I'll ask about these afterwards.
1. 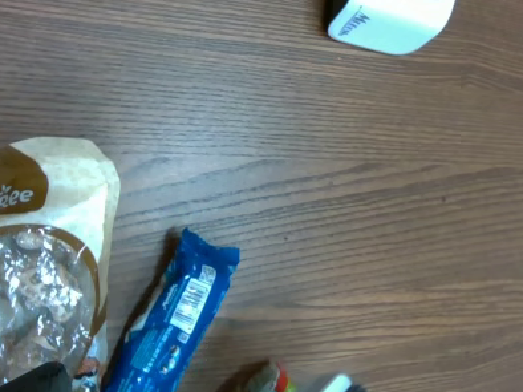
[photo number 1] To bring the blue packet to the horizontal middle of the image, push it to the right.
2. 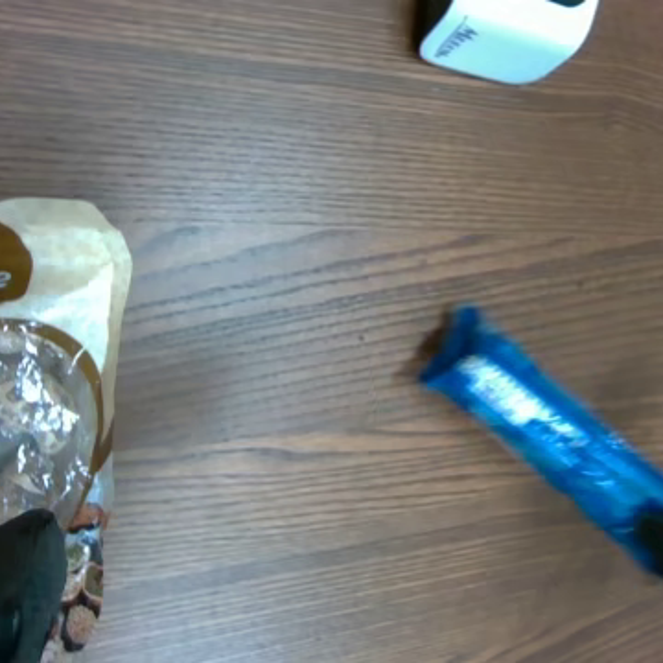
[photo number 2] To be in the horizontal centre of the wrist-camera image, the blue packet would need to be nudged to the left.
